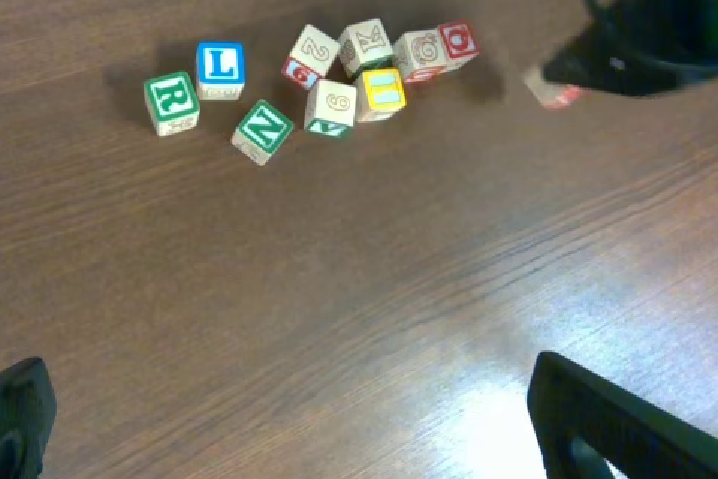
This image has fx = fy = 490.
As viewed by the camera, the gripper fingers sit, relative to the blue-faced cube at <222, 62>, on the right.
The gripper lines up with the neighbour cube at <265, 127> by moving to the left.
